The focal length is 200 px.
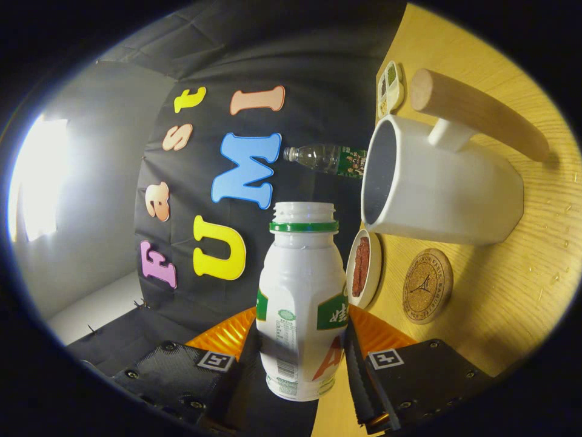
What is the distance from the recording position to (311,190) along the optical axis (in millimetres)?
773

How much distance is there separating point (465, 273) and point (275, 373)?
0.519ft

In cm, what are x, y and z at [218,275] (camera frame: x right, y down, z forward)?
(-36.0, 31.7, 89.6)

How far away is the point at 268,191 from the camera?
31.95 inches

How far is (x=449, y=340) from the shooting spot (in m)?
0.08

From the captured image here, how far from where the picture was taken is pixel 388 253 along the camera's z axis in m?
0.28

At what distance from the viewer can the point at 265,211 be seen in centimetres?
82.2

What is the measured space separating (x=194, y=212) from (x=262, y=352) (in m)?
0.94

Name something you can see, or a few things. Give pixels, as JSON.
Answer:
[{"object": "desk", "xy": [518, 291]}]

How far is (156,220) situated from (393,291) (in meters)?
1.20

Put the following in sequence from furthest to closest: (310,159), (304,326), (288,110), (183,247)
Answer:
(183,247) > (288,110) > (310,159) > (304,326)

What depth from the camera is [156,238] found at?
0.99m

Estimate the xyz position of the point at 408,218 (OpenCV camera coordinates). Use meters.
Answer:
(0.056, 0.000, 0.084)

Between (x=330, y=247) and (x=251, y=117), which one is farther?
(x=251, y=117)

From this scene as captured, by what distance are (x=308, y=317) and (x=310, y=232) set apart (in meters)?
0.05

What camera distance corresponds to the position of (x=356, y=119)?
0.69 m

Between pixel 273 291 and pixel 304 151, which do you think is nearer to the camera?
pixel 273 291

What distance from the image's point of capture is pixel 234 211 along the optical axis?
33.64 inches
